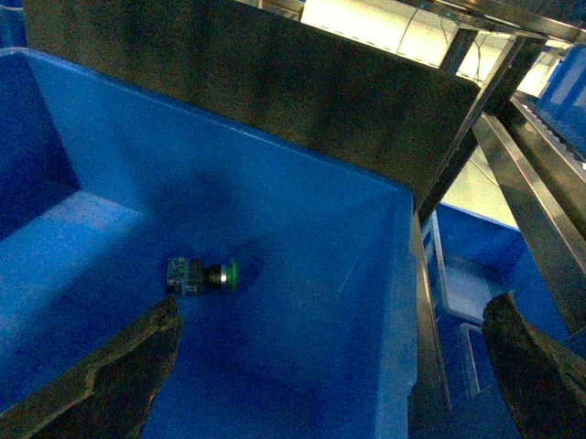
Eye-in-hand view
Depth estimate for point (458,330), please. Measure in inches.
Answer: 27.7 inches.
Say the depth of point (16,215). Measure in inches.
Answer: 16.8 inches.
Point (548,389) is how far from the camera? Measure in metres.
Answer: 0.074 metres.
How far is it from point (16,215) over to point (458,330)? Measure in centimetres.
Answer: 72.7 centimetres.
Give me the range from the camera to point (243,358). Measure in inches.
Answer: 14.4 inches.
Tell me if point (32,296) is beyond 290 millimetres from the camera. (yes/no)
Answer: Yes.
